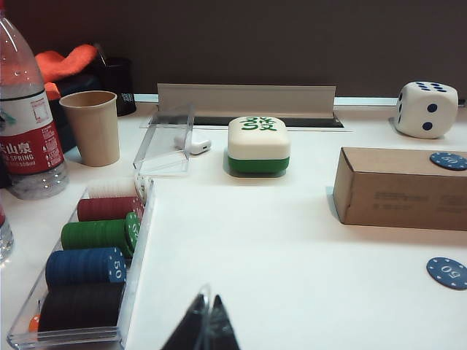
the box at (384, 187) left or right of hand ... right
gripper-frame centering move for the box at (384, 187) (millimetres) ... right 159, down 100
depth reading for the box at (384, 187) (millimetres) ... 347
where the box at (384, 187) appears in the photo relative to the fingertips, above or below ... above
